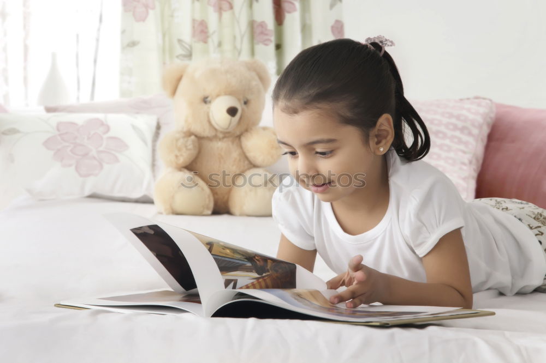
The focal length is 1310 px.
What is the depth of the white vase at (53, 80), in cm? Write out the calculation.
Opposite edges: (53, 52), (63, 104)
Physical size ≈ 15.5 cm
Size in the image = √((63 − 53)² + (104 − 52)²) = 53 px
Distance = focal length × physical size / size in the image = 1310 × 15.5 / 53 = 383.1 cm
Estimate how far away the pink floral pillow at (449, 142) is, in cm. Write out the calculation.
Opposite edges: (468, 97), (468, 201)
Physical size ≈ 26.5 cm
Size in the image = 201 − 97 = 104 px
Distance = focal length × physical size / size in the image = 1310 × 26.5 / 104 = 333.8 cm
